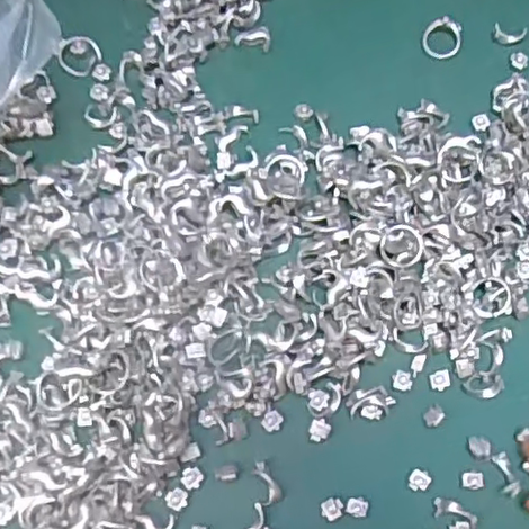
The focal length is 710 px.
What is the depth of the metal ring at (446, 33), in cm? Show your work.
Edge pixels: (442, 16), (442, 60)
Actual span ≈ 2.5 cm
Apparent span = 60 − 16 = 44 px
Distance from the camera = focal length × actual span ÷ apparent span = 710 × 2.5 ÷ 44 = 40.3 cm
